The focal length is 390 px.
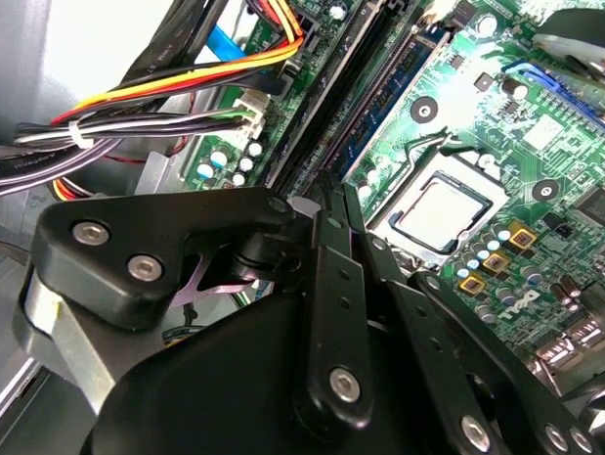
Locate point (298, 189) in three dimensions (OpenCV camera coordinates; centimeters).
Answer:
(-0.2, -1.9, 19.1)

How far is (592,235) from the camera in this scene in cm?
20.0

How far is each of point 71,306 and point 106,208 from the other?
0.022 m

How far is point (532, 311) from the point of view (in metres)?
0.231

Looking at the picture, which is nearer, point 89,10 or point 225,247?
point 225,247

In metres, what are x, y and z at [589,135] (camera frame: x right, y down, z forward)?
(0.129, -0.041, 0.172)

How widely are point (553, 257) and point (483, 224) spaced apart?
0.051 m

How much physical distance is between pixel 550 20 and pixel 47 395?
0.293 m

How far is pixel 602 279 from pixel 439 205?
0.110 m

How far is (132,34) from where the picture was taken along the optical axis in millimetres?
177

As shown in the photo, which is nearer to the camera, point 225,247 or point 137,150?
point 225,247

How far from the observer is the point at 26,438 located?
0.199 meters

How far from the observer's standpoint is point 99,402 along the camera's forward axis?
0.222 ft

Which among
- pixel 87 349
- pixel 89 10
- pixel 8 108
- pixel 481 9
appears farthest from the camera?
pixel 8 108

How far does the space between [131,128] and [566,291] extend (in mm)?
234

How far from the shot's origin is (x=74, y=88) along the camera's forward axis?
0.192 metres

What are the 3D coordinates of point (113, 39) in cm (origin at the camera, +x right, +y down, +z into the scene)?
(-8.9, -8.8, 17.9)

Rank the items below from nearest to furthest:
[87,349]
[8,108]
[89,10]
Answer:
1. [87,349]
2. [89,10]
3. [8,108]

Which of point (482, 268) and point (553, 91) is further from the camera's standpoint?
point (482, 268)

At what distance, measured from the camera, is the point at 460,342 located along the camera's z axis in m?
0.110

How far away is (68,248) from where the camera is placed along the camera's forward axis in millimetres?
71

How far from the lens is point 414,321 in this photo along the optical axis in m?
0.091
